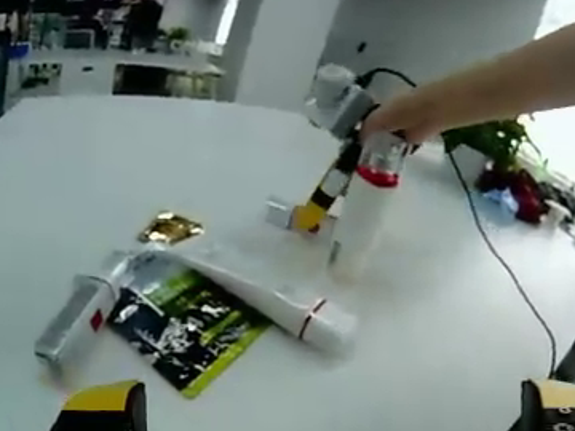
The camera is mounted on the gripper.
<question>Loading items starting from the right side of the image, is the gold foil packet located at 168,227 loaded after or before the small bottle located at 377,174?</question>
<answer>After.</answer>
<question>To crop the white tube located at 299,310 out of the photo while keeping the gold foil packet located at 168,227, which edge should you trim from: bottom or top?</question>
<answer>Bottom.</answer>
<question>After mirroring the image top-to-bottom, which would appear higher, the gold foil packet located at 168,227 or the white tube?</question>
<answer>The white tube.</answer>
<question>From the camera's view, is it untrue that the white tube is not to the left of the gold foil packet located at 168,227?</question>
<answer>No.</answer>
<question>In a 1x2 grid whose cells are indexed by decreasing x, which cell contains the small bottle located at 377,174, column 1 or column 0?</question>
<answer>Column 0.</answer>
